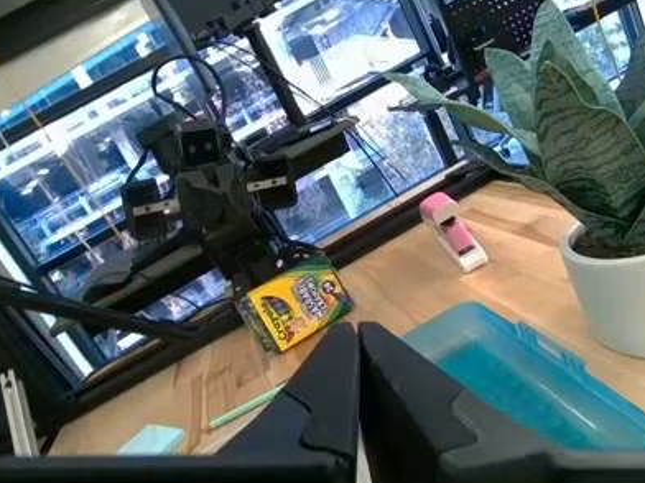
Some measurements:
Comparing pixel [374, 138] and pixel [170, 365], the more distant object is pixel [374, 138].
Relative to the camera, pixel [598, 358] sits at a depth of 0.369 meters.
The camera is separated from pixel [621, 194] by 0.325 meters.
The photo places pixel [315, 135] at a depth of 1.205 meters.
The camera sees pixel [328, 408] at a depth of 0.068 meters.
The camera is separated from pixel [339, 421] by 0.065 meters.
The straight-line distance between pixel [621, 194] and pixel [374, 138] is 3.220 meters.
